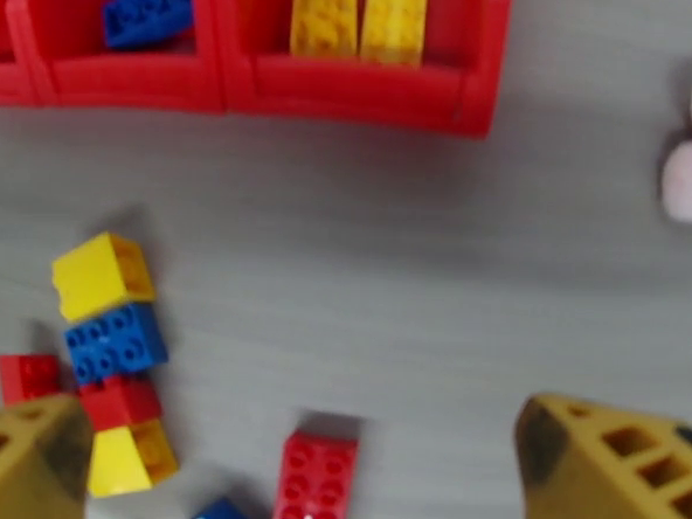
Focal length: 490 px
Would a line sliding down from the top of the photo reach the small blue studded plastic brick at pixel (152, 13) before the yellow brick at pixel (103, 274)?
Yes
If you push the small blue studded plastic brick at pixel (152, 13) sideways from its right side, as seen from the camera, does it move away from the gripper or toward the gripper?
Away from the gripper
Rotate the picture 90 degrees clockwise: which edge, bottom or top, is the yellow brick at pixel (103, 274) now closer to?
Top
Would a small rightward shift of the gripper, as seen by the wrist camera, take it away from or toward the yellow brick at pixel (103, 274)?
Away from
